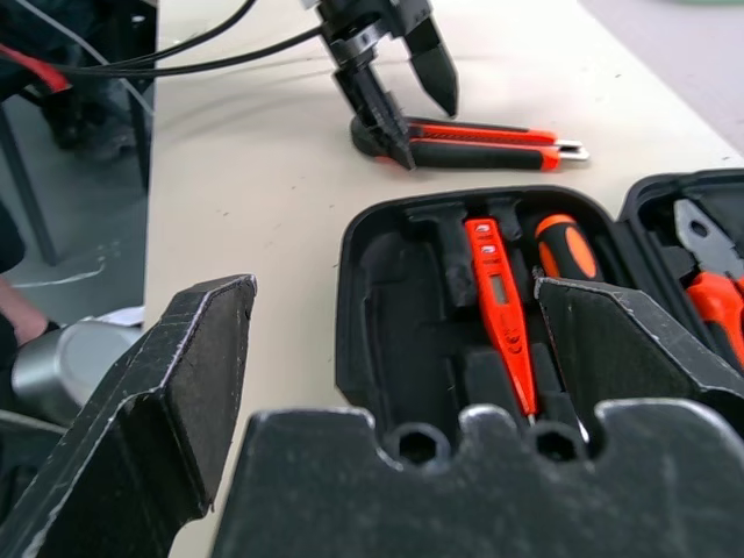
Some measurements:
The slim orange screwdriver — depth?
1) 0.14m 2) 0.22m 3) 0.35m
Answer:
2
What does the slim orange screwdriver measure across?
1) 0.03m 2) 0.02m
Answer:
2
